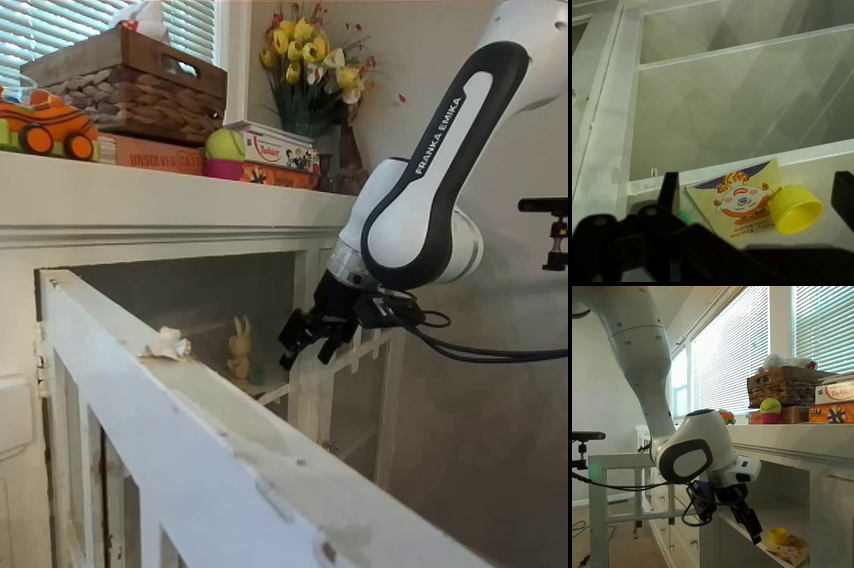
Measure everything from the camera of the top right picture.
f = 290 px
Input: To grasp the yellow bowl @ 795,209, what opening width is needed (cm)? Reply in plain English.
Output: A gripper closing on the yellow bowl @ 795,209 needs an opening of about 5.5cm.
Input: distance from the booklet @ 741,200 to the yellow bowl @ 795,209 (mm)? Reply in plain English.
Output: The segment joining the booklet @ 741,200 and the yellow bowl @ 795,209 has a length of 63mm.
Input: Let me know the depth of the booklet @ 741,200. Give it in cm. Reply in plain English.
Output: Relative to the camera, the booklet @ 741,200 sits at a depth of 34.4cm.
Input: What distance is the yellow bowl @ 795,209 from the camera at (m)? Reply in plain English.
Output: From where the picture was taken, the yellow bowl @ 795,209 is about 0.332m away.
